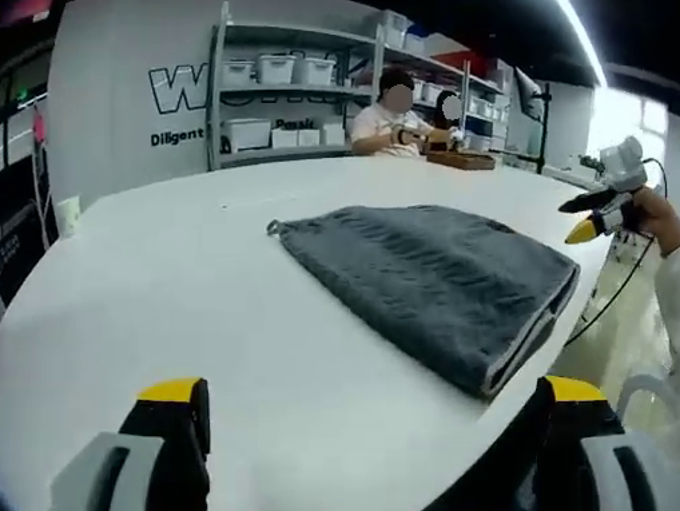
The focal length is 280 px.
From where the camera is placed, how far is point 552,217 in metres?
0.581

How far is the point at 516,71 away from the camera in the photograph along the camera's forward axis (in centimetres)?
141.3

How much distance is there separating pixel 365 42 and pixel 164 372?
3.004 meters

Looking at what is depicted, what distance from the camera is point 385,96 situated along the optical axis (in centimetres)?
159.9

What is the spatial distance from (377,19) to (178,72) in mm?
2122

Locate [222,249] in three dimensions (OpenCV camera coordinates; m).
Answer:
(-0.169, -0.009, 0.380)

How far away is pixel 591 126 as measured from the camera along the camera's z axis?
3271mm

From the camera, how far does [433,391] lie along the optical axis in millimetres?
176

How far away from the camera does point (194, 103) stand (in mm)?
2124

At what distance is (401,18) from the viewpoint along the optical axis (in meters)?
2.207

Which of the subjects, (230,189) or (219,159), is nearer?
(230,189)

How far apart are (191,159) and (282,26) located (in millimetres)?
1469

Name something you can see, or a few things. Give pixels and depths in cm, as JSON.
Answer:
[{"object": "thick grey folded towel", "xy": [432, 278], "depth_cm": 29.5}, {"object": "large white oval table", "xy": [178, 298], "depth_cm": 27.1}]

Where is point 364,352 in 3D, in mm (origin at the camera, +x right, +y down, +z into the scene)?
(18, 77, 216)

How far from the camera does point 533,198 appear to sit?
768mm

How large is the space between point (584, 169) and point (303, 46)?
359.8 cm

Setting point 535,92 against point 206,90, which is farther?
point 206,90

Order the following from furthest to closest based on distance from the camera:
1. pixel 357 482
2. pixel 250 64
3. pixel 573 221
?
pixel 250 64
pixel 573 221
pixel 357 482
